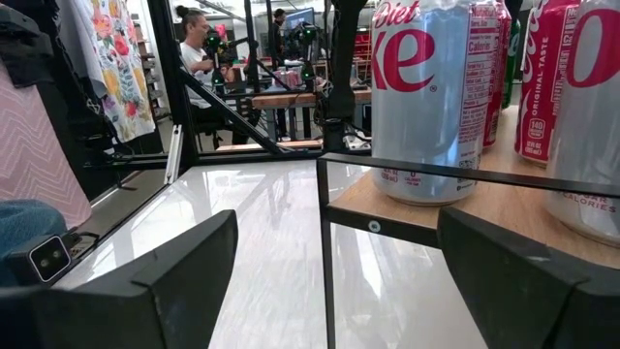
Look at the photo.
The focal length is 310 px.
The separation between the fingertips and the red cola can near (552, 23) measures 21 centimeters.
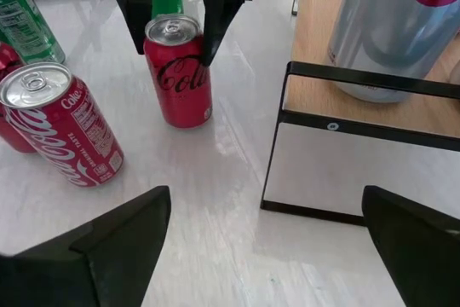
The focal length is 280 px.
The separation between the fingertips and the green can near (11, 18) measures 41 centimeters.
